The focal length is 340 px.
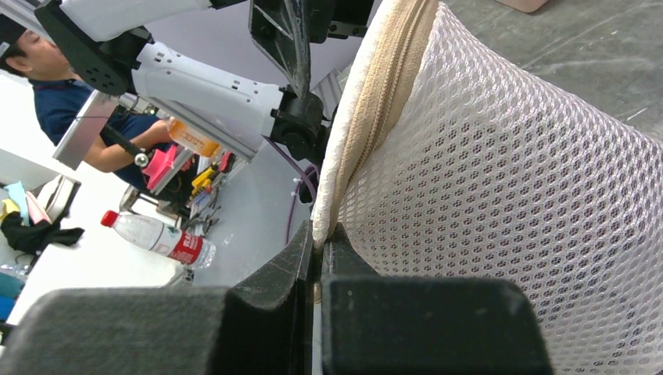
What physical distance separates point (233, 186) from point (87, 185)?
8.623 feet

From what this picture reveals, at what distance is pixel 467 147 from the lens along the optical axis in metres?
0.131

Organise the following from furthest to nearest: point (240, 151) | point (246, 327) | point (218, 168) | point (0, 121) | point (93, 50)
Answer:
point (0, 121), point (218, 168), point (240, 151), point (93, 50), point (246, 327)

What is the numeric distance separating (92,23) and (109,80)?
0.075 metres

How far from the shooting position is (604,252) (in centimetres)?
14.0

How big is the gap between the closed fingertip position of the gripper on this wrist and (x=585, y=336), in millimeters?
134

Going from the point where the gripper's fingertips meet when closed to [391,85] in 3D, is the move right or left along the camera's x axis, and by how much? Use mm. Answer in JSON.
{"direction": "right", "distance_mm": 24}

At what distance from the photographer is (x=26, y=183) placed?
2739 mm

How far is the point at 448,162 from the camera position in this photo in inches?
5.26

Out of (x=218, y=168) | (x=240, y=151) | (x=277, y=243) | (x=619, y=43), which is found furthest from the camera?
(x=218, y=168)

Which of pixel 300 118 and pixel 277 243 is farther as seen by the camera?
pixel 277 243

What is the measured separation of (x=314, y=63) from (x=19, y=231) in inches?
107.93

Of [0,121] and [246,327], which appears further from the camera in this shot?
[0,121]

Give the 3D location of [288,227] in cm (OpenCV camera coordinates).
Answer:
(-8.7, 7.4, 59.9)

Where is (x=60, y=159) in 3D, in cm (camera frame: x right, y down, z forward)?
(-70.2, -6.6, 84.9)

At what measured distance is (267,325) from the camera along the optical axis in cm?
4.5

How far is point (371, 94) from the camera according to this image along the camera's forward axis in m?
0.112

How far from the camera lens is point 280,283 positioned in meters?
0.078

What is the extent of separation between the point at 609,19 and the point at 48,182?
11.857ft

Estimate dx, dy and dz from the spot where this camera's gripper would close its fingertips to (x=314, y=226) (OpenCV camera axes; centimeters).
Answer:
(-0.2, -0.5, -3.2)

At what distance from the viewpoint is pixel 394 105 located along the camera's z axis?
0.399 feet

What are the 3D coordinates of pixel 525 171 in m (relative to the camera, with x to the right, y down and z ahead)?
(0.074, -0.006, 0.132)

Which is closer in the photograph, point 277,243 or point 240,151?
point 277,243

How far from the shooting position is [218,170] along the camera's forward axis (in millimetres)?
995

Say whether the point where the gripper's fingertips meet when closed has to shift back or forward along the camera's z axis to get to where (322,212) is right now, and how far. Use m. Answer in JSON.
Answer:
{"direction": "back", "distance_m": 0.034}

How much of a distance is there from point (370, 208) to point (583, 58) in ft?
1.230

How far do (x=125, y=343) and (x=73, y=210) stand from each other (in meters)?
3.278
